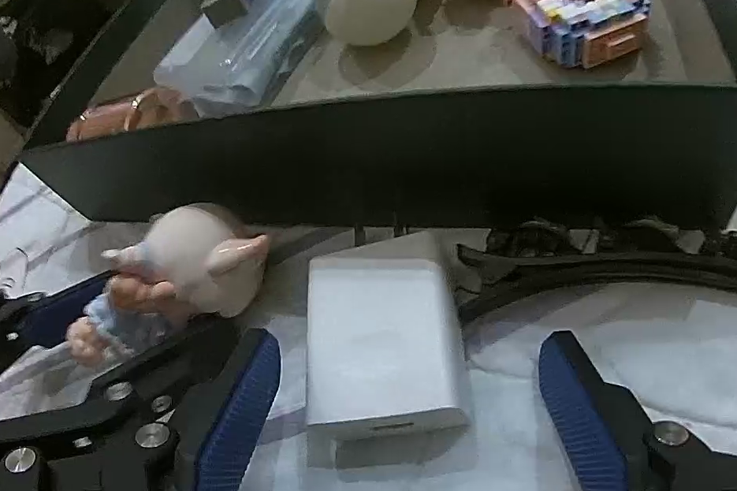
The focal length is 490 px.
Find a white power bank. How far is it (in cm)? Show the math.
Location: (383, 347)
Edges: (306, 346), (461, 328)
Apparent span = √((461 - 306)² + (346 - 328)²) = 156 px
Actual span ≈ 4.0 cm
Depth = focal length · actual span / apparent span = 490 · 4.0 / 156 = 12.6 cm
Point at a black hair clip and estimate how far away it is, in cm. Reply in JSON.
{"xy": [619, 269], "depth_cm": 12.2}
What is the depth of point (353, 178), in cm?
13.7
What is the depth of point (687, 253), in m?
0.116
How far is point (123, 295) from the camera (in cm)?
12.6
